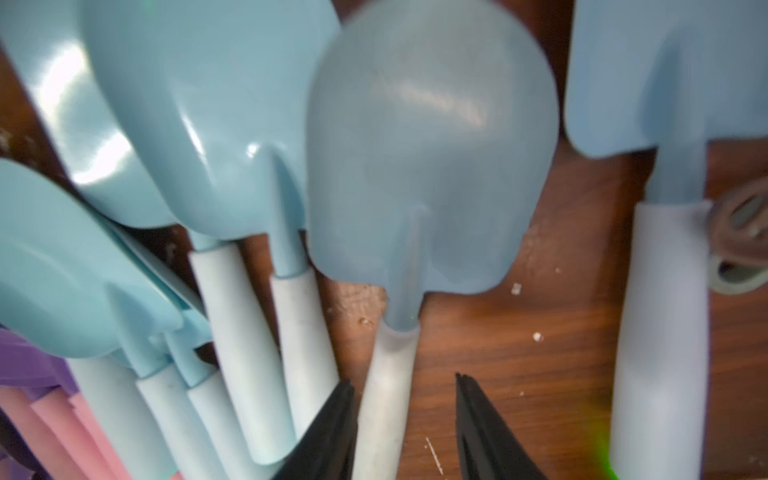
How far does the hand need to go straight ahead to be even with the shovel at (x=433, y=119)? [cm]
2.1
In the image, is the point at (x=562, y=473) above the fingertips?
no
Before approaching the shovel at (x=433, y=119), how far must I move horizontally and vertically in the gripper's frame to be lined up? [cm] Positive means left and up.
[-1.2, 8.2]
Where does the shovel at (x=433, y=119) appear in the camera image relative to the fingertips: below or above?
above
